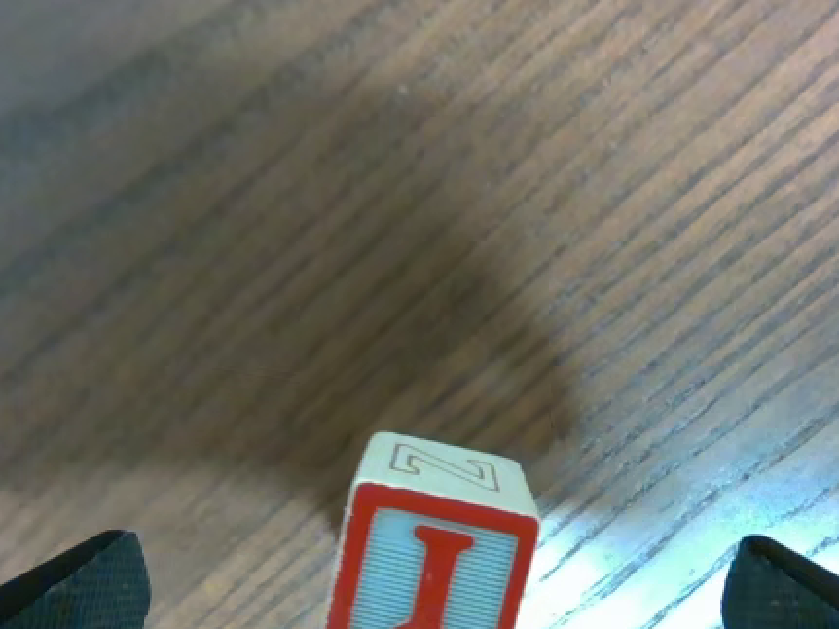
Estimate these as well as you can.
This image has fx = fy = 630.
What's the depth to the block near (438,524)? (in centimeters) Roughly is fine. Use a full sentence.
The block near (438,524) sits 10 centimeters from the camera.
